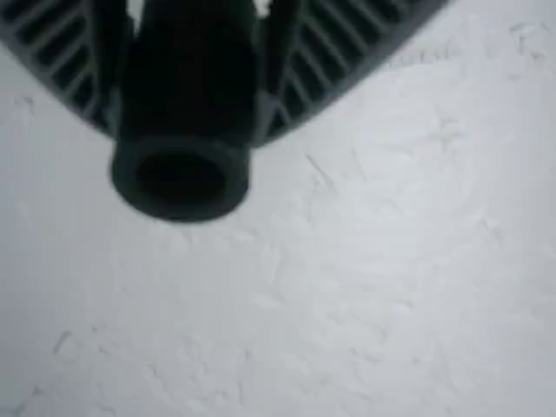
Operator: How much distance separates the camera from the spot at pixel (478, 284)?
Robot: Looks like 0.206 m.
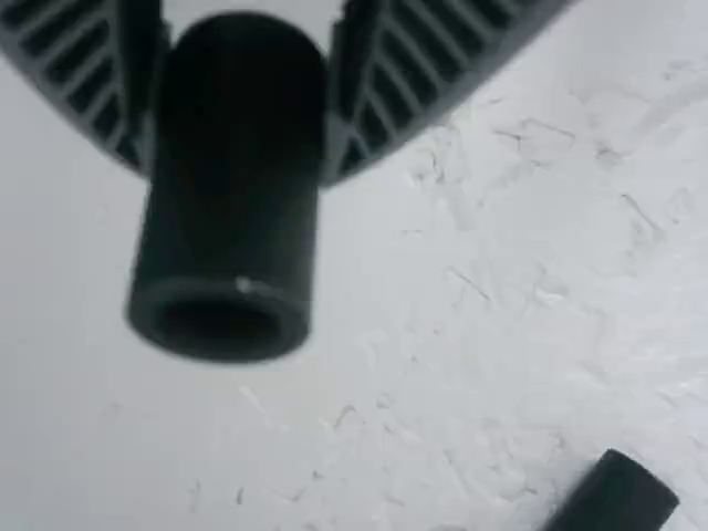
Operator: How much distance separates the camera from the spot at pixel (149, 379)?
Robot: Looks like 0.245 m.
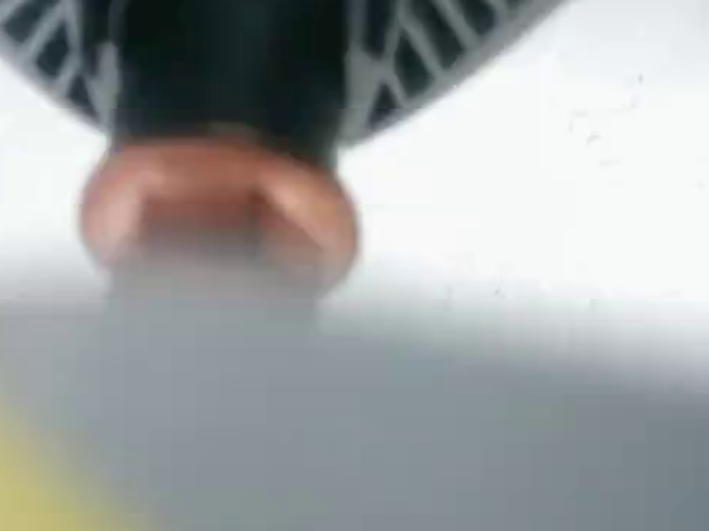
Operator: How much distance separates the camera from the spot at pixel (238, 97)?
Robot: Looks like 0.095 m.
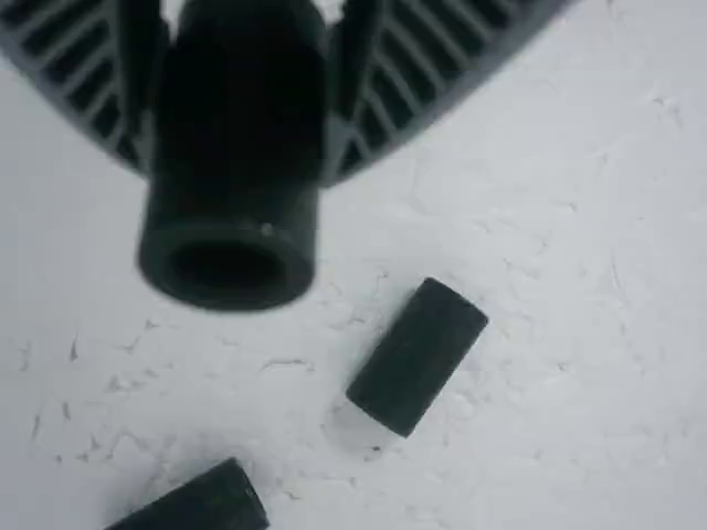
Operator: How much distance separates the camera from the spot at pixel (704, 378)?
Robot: Looks like 0.200 m.
